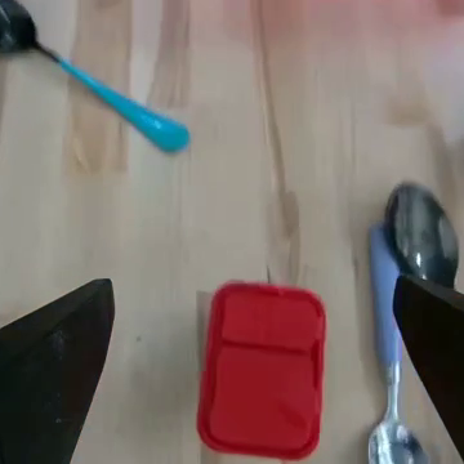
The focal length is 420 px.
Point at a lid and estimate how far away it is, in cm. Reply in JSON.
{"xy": [259, 406], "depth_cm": 15.8}
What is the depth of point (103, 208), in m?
0.267
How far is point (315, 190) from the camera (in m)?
0.276
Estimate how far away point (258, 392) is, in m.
0.159
